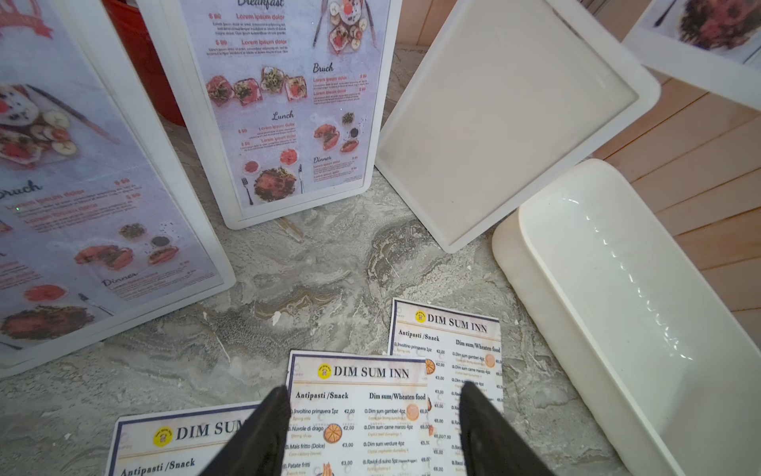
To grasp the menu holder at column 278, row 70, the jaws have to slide left.
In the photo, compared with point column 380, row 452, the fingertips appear higher.
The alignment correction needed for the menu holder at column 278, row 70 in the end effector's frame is 2.7in to the left and 4.1in up.
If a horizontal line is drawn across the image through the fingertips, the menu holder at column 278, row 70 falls above it.
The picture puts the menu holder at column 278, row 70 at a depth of 7.5in.
